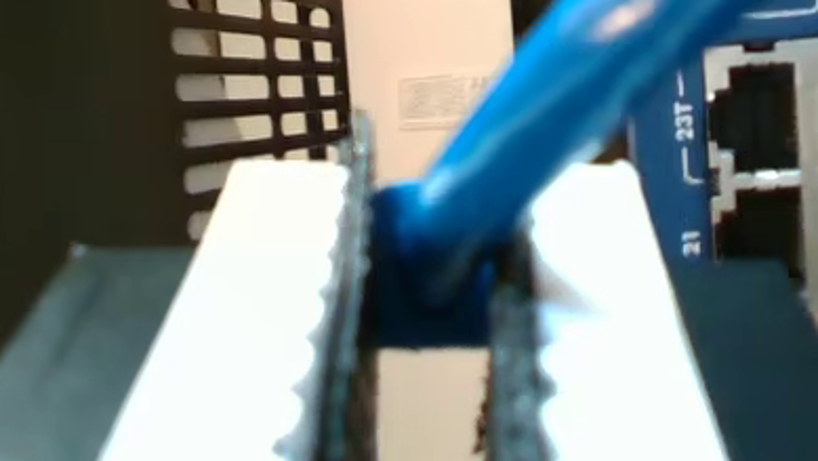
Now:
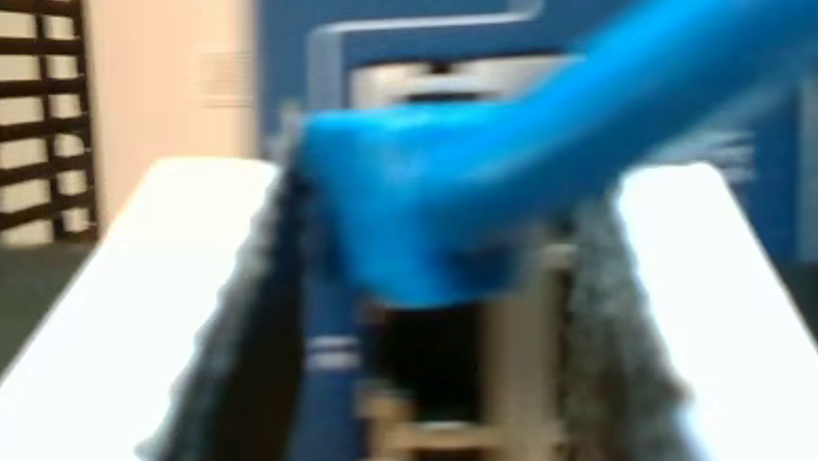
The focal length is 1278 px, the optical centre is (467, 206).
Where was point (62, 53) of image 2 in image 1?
[326, 74]
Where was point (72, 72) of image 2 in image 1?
[333, 90]
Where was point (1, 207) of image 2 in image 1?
hidden
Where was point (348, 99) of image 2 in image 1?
[702, 60]
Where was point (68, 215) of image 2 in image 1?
hidden
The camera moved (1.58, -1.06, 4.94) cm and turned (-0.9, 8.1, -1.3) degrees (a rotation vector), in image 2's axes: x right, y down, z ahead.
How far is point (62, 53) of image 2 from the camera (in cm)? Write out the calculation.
In image 1: (326, 74)
Lens distortion: small
Corrected for the turn = (326, 74) rotated by (0.9, -8.1, 1.3) degrees = (142, 45)
Parallax in x = 142 - 62 = 80 px
Pixels from centre = 142 - 467 = -325 px
Depth = (focal length * move right - pixels from centre * move ahead) / parallax = (1278 * 1.58 - (-325) * 4.94) / 80 = (2019.24 - (-1605.5)) / 80 = 3624.74 / 80 = 45.3 cm
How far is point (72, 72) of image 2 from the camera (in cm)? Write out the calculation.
In image 1: (333, 90)
Lens distortion: small
Corrected for the turn = (333, 90) rotated by (0.9, -8.1, 1.3) degrees = (149, 61)
Parallax in x = 149 - 72 = 77 px
Pixels from centre = 149 - 467 = -318 px
Depth = (focal length * move right - pixels from centre * move ahead) / parallax = (1278 * 1.58 - (-318) * 4.94) / 77 = (2019.24 - (-1570.92)) / 77 = 3590.16 / 77 = 46.6 cm
